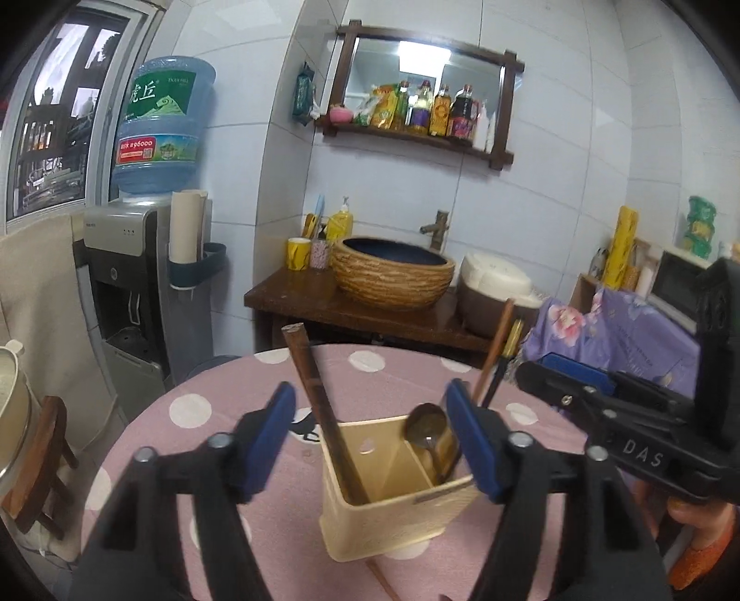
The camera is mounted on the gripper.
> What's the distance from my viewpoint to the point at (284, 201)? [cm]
87.5 centimetres
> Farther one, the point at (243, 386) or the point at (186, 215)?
the point at (186, 215)
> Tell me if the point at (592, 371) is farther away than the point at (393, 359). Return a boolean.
false
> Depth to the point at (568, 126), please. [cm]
80.7 centimetres
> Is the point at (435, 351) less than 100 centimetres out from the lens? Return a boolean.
true
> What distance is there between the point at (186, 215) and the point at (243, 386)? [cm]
40.1 centimetres
